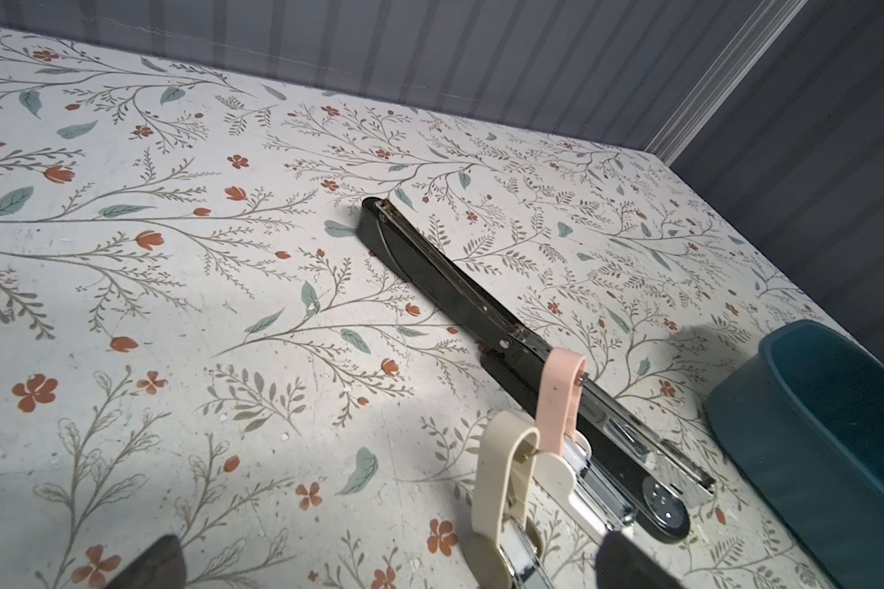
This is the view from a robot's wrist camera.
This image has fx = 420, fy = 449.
Judging sizes from this photo as if everything were the same distance away, would you overestimate or underestimate the size of the beige small stapler near (502, 481) relative to the black stapler near (496, 326)? Answer: overestimate
If depth keying removed only the more distant of the beige small stapler near (502, 481) and the black stapler near (496, 326), would the black stapler near (496, 326) disappear from the picture? Answer: yes
